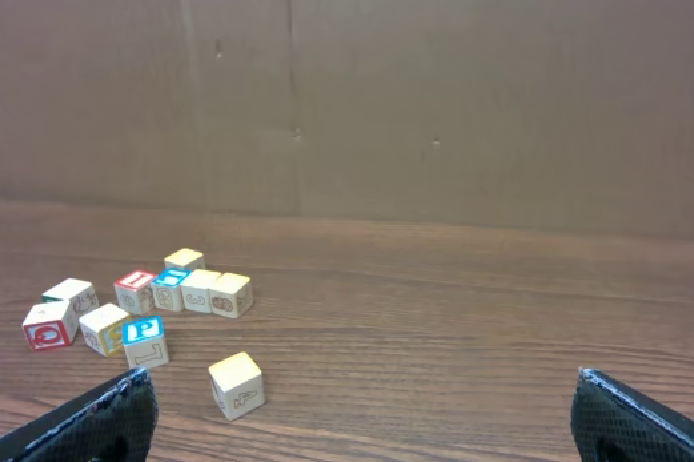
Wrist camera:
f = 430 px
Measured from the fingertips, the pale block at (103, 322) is 348 millimetres away.
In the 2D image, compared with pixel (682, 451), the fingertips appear higher.
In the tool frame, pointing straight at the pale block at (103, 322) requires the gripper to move down.
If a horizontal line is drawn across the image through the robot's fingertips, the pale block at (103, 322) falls above it.
